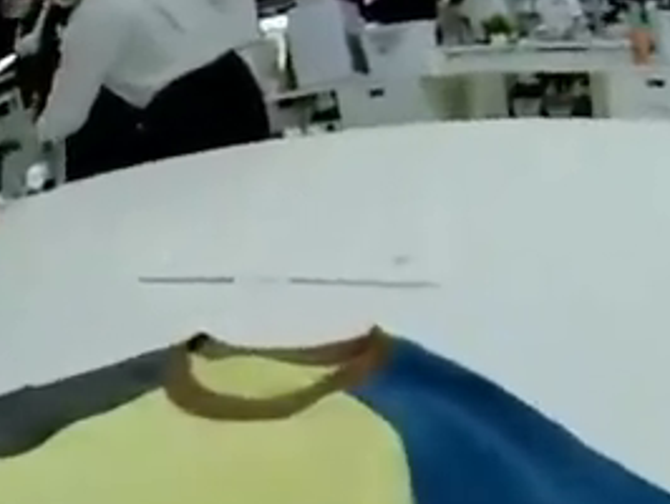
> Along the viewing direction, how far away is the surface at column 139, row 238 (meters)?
0.629 meters
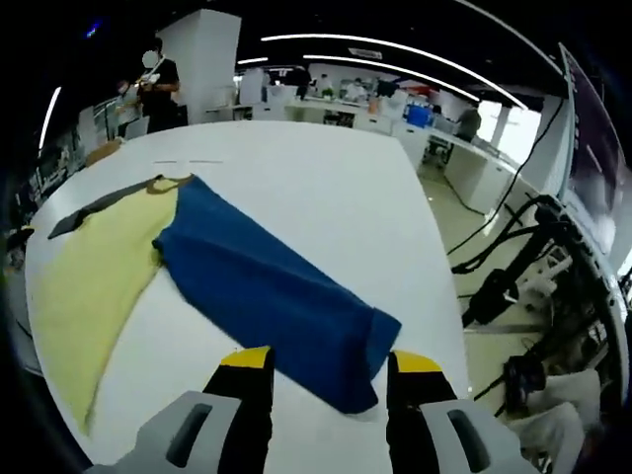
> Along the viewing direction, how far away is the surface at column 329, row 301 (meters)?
0.183 meters
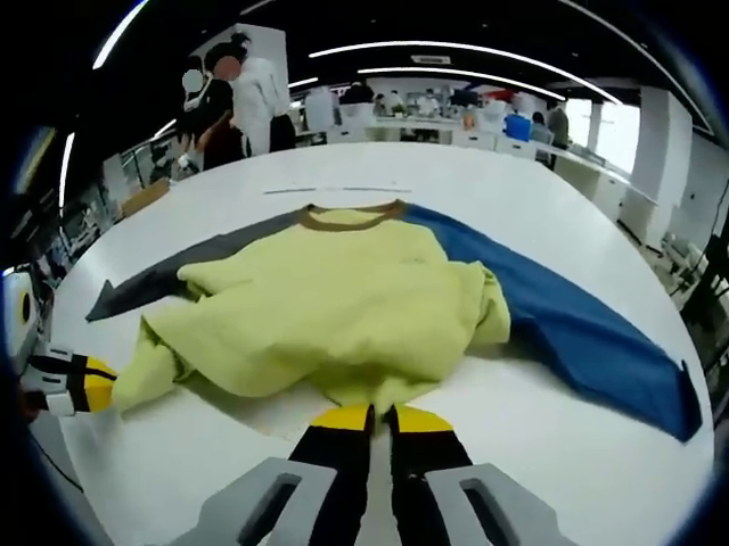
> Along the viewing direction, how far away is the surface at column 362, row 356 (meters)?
0.121 meters
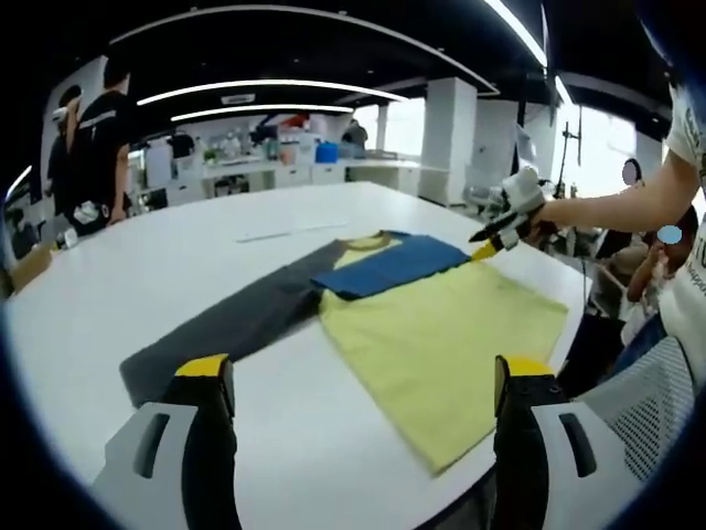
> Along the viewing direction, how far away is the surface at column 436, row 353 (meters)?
0.248 meters
